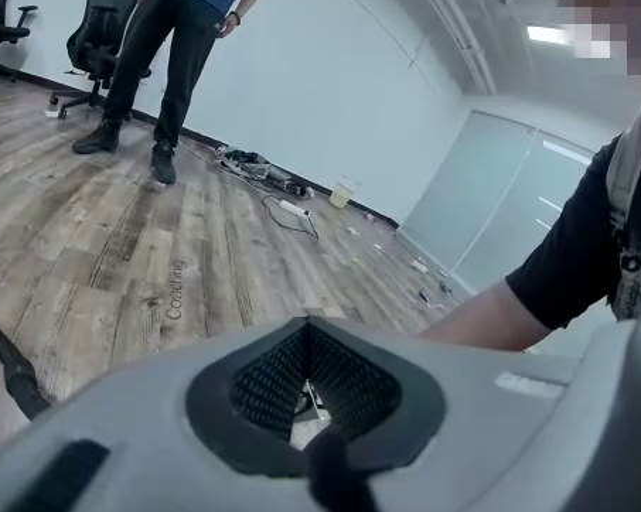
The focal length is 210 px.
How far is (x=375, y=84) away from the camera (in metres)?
1.95

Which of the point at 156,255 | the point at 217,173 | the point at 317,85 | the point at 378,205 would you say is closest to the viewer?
the point at 156,255

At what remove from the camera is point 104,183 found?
558mm

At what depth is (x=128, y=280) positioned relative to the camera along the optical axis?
417 mm

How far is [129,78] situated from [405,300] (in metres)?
1.85

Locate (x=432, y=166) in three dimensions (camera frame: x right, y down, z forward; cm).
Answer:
(187.1, -140.8, 312.5)

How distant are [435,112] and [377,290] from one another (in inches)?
117.37

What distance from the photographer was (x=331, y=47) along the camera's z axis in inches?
59.91

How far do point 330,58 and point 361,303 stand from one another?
2.27 meters

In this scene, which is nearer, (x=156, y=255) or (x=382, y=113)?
(x=156, y=255)

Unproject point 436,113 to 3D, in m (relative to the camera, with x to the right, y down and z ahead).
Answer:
(1.789, -2.028, 2.553)

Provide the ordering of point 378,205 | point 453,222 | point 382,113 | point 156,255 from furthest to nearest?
point 378,205
point 453,222
point 382,113
point 156,255

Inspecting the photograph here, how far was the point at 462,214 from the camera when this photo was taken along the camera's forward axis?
8.413 ft

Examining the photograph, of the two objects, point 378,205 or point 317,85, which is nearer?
point 317,85

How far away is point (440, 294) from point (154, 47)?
246.5cm

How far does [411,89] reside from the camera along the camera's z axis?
2159mm

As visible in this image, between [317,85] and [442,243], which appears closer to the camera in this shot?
[317,85]

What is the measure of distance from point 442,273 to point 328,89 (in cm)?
245.5

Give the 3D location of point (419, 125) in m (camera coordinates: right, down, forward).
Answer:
(1.458, -1.797, 2.556)

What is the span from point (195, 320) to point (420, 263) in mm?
2250

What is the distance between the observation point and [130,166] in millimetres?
742

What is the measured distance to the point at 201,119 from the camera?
1.52 metres

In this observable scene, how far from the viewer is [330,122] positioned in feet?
6.75
